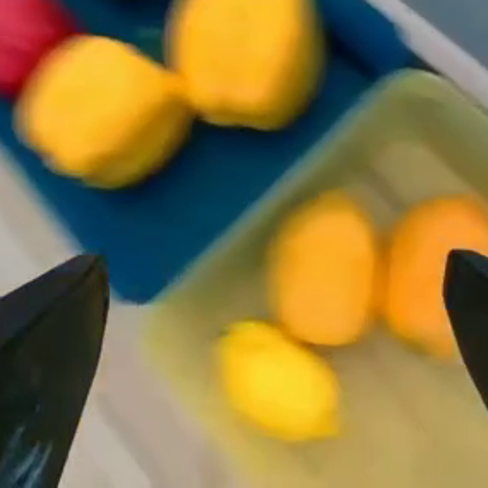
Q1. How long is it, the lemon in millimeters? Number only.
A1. 69

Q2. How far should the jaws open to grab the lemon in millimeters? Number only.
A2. 43

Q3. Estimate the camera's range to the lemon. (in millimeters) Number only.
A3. 252

